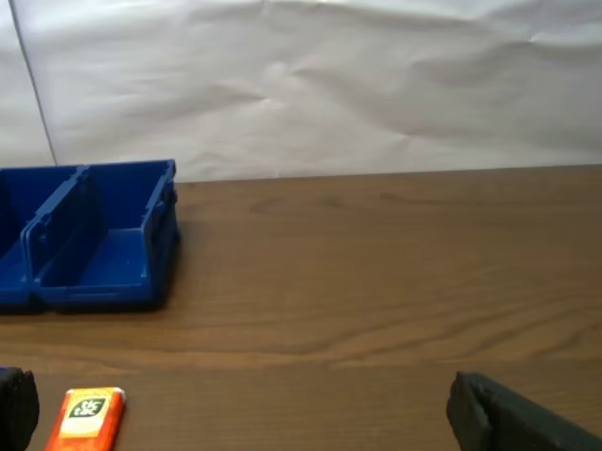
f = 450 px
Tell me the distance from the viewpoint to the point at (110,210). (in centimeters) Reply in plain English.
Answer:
In camera coordinates, the point at (110,210) has a depth of 45.8 cm.
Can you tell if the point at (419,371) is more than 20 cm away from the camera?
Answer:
yep
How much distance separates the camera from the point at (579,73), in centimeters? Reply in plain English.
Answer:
The depth of the point at (579,73) is 56.6 cm.
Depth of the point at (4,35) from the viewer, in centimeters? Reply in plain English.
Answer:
The distance between the lens and the point at (4,35) is 47.1 cm.
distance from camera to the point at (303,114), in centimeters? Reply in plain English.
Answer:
Along the camera's viewing axis, the point at (303,114) is 54.6 cm out.
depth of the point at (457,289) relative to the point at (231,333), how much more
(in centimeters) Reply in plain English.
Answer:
Behind the point at (231,333), at a greater camera distance, sits the point at (457,289), by 5.7 cm.
